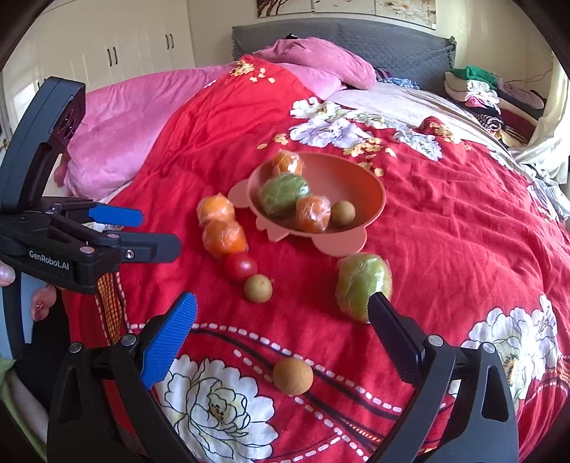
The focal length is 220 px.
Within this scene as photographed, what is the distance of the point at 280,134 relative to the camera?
13.97 inches

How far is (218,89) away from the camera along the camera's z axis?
0.359m

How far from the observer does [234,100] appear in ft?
1.218

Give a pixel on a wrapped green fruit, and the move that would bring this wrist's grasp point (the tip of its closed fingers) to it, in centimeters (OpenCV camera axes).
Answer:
(362,285), offset (5.1, -0.3, 0.5)

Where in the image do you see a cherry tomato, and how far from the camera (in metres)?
(241, 266), 0.170 metres

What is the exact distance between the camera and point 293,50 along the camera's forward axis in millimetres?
650

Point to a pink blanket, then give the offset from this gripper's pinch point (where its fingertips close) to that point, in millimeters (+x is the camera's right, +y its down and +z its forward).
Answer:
[143, 121], offset (-273, -256, 192)

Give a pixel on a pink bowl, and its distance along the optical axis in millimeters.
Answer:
(374, 185), 222 millimeters

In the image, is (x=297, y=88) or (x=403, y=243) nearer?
(x=403, y=243)

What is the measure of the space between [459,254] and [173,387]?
0.268 m

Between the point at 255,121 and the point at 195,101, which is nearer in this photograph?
the point at 195,101

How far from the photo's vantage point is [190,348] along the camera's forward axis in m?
0.140

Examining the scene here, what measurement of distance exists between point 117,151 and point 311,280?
1.303 feet

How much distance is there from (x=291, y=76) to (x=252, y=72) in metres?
0.111

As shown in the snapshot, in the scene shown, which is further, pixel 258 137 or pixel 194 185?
pixel 258 137

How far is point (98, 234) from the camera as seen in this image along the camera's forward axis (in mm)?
79

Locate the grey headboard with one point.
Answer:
(392, 43)

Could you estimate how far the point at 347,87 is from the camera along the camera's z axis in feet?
2.838

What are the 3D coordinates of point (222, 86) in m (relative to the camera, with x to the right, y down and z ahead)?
(-0.123, -0.307, 0.364)

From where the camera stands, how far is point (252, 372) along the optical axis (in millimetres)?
127

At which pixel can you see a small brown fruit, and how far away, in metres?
(258, 289), 0.158 metres

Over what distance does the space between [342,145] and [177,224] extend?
0.868 ft

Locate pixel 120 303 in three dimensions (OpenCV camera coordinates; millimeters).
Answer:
(-152, 66, 157)
